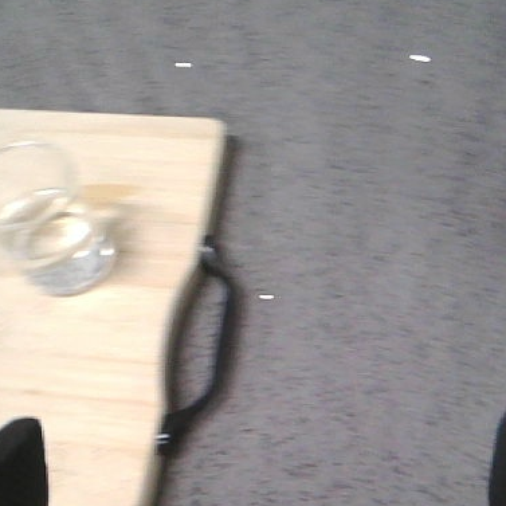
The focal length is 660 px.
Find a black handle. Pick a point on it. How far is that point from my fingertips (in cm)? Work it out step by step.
Where the fingertips would meet: pixel (280, 458), depth ≈ 11.7 cm
Black handle: pixel (180, 415), depth ≈ 28.5 cm
Ahead = object depth - fingertip depth = 28.5 - 11.7 = 16.8 cm
Right of the fingertips ≈ -4.2 cm
Down from the fingertips ≈ 2.7 cm
Straight-line distance = √(ahead² + right² + down²) = √(16.8² + (-4.2)² + 2.7²) = 17.5 cm
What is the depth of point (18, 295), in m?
0.321
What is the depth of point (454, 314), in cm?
31.6
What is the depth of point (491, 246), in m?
0.337
